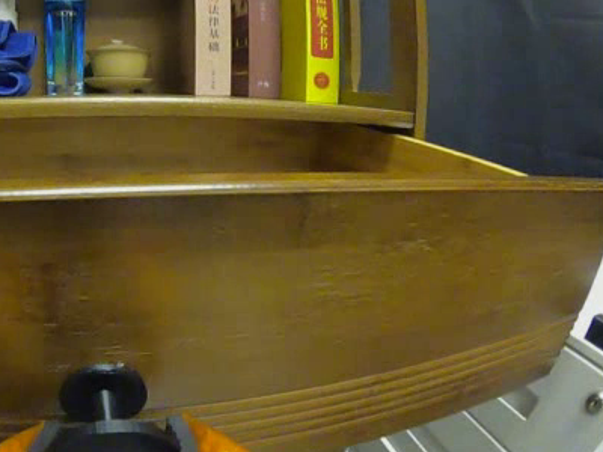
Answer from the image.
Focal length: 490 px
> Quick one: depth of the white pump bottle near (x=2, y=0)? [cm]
52.6 cm
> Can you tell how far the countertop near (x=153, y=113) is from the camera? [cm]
34.4 cm
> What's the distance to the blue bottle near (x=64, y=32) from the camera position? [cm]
56.5 cm
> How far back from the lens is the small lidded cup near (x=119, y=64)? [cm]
58.7 cm
